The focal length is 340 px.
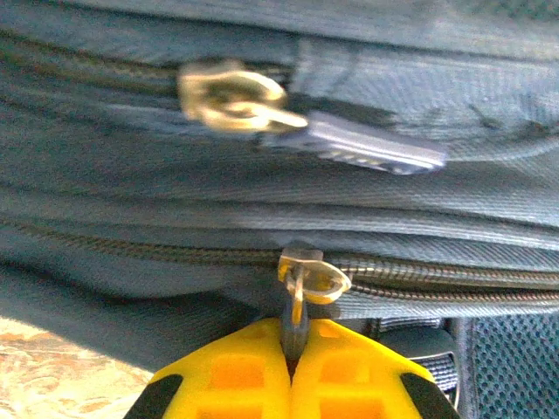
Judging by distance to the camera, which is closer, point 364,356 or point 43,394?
point 364,356

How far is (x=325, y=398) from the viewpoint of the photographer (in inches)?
2.24

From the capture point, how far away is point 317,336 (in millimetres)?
78

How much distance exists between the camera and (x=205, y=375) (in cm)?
6.4

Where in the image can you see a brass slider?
[231,94]

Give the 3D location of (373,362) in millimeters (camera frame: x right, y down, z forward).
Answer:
(17, 30, 67)

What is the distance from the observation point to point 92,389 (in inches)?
6.85

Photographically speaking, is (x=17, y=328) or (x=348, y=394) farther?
(x=17, y=328)

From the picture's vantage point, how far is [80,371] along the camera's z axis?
0.175 meters

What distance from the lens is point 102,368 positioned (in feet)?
0.581

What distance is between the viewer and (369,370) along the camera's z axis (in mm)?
64

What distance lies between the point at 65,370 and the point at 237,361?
0.511ft

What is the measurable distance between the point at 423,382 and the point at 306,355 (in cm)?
2.2

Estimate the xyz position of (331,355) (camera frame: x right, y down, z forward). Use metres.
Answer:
(0.010, 0.030, 0.070)

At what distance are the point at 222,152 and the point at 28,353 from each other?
0.168 metres

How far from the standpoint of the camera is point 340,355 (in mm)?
70

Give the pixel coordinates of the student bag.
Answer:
(218, 205)
